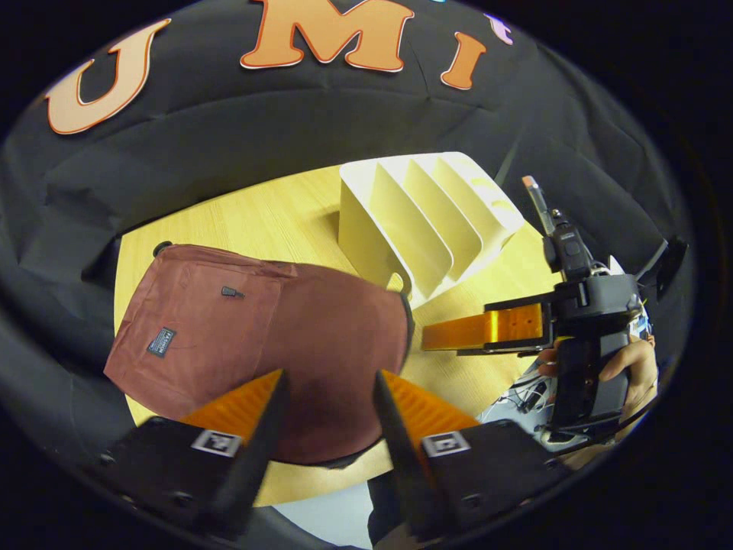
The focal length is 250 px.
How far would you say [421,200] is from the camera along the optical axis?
18.95 inches

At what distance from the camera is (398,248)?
0.480m

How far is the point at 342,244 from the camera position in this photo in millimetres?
488

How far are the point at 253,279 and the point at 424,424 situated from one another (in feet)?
1.054

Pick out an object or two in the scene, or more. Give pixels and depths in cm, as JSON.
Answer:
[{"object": "white bookshelf", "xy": [426, 221], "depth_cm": 37.9}, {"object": "wooden table", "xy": [266, 221], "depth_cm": 51.7}, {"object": "maroon schoolbag", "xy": [235, 328], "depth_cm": 28.2}]

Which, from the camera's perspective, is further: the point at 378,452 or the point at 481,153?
the point at 481,153

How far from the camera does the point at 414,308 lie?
0.453 m

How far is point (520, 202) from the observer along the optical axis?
99.6cm

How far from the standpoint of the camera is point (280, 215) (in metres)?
0.535

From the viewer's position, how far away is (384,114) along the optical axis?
49.5 cm

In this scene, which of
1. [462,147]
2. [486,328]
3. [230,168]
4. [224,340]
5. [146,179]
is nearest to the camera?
[486,328]

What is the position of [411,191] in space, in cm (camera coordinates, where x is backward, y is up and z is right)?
(-48.6, 19.9, 10.1)

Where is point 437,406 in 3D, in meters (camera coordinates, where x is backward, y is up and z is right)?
(-0.102, -0.073, 0.038)

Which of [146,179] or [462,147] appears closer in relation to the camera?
[146,179]

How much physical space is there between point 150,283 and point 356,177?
0.412 metres

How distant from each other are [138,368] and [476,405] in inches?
21.29

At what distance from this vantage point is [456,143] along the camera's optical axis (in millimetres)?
737

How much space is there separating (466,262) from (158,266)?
0.550 metres
